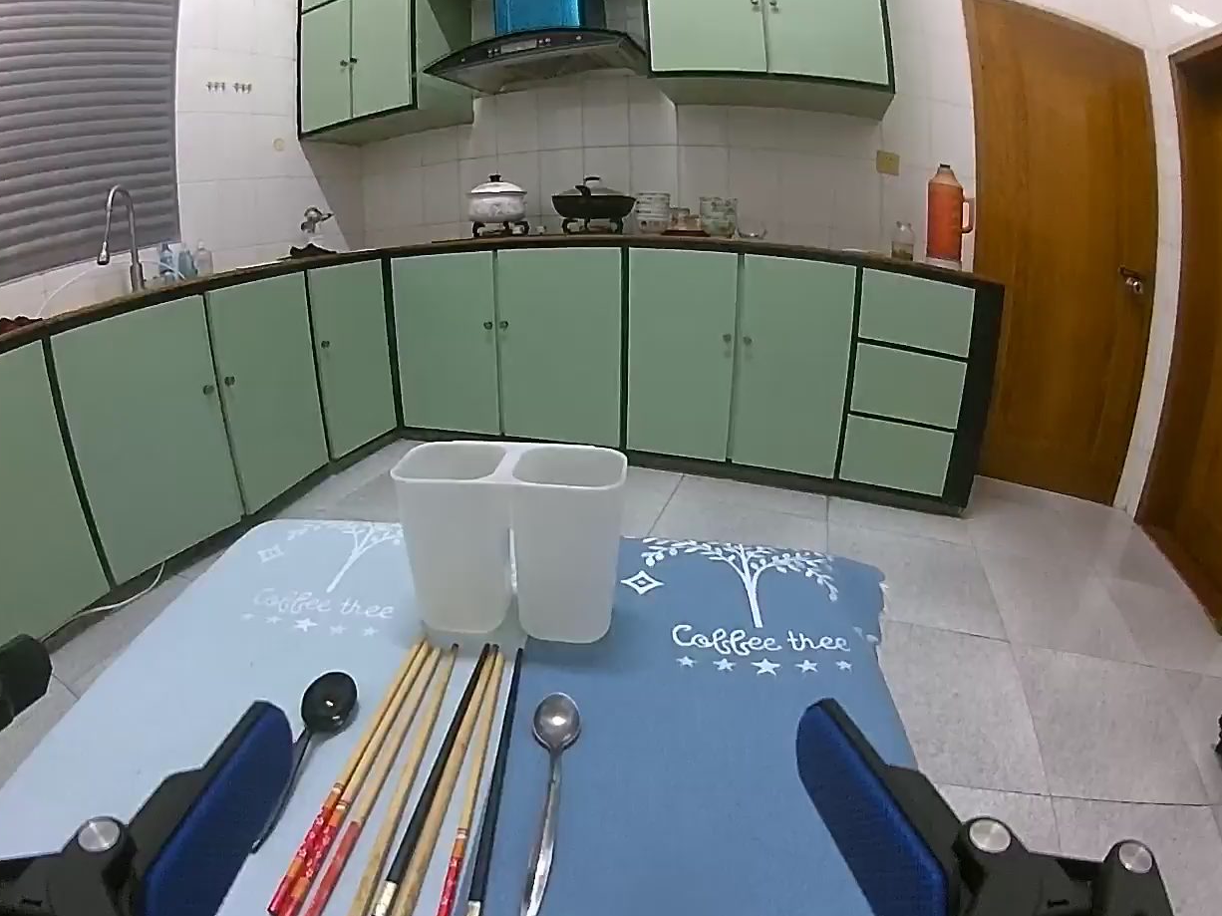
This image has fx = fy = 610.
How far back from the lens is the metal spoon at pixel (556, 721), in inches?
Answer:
The metal spoon at pixel (556, 721) appears at a camera distance of 13.7 in.
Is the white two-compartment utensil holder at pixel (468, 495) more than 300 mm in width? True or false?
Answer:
False
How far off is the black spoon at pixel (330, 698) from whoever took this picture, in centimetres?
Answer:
From the viewpoint of this photo, the black spoon at pixel (330, 698) is 35.6 cm away.
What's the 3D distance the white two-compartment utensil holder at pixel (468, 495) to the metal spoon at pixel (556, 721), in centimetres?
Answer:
The real-world distance between the white two-compartment utensil holder at pixel (468, 495) and the metal spoon at pixel (556, 721) is approximately 14.7 cm.
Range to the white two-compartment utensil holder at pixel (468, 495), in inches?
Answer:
In camera coordinates, the white two-compartment utensil holder at pixel (468, 495) has a depth of 14.9 in.
